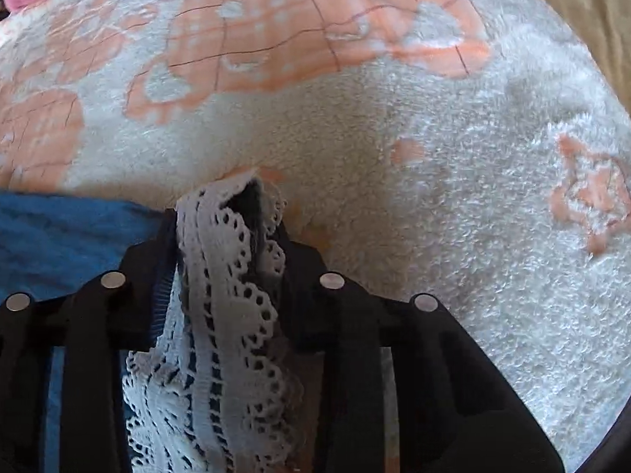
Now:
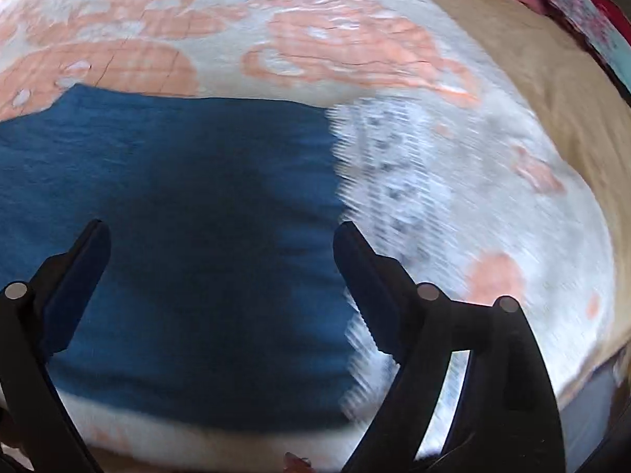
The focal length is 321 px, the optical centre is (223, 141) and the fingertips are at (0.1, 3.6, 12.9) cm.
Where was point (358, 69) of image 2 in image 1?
[271, 57]
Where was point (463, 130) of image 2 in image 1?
[453, 135]
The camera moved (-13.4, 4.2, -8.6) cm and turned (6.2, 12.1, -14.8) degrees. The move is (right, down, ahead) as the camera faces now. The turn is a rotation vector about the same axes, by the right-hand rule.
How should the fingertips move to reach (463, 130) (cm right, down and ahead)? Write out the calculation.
Same point in image 1: (453, 135)
Lens distortion: too large to triangulate
Depth ≈ 21.5 cm
Right of the camera ≈ 20.4 cm
Down from the camera ≈ -0.9 cm
Offset = (right, down, depth) - fingertips = (20.4, -0.9, 21.5) - (0.1, 3.6, 12.9) = (20.3, -4.5, 8.6) cm
Is that point where the fingertips would close? no
